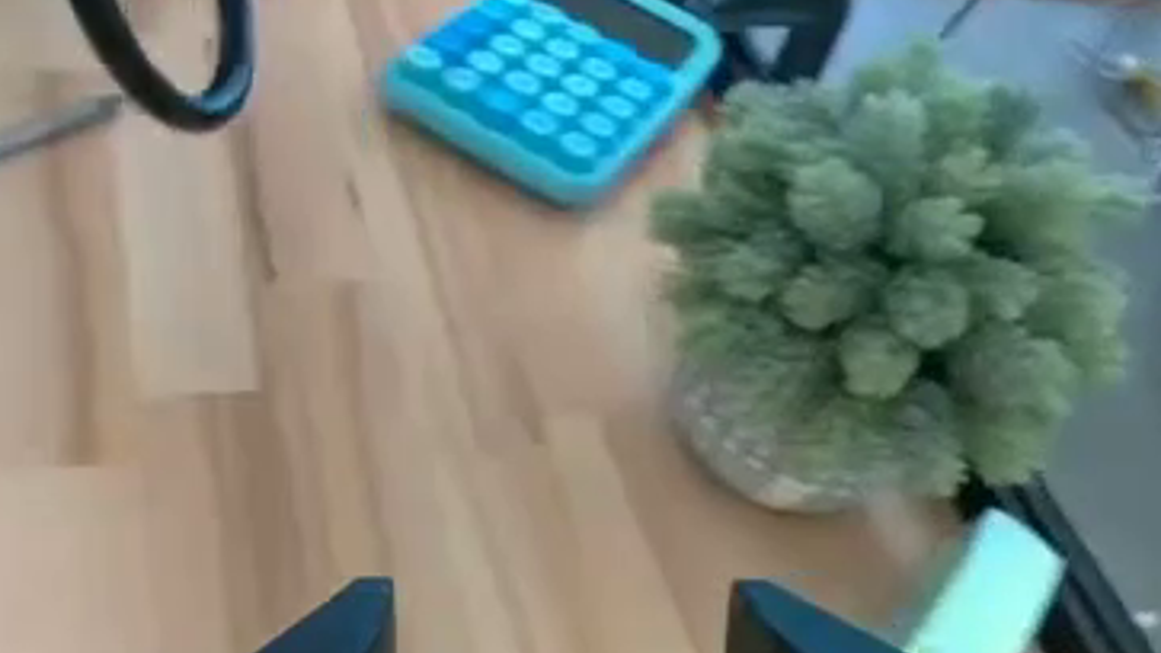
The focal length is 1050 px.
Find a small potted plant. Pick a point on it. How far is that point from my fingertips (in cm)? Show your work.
Where the fingertips would meet: at (581, 621), depth ≈ 10.9 cm
Small potted plant: at (900, 276), depth ≈ 28.8 cm
Ahead = object depth - fingertip depth = 28.8 - 10.9 = 17.9 cm
Right of the fingertips ≈ 10.6 cm
Down from the fingertips ≈ -6.5 cm
Straight-line distance = sqrt(ahead^2 + right^2 + down^2) = sqrt(17.9^2 + 10.6^2 + (-6.5)^2) = 21.8 cm
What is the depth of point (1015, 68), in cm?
245.6
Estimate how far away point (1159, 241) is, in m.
2.112
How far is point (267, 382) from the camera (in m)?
0.358
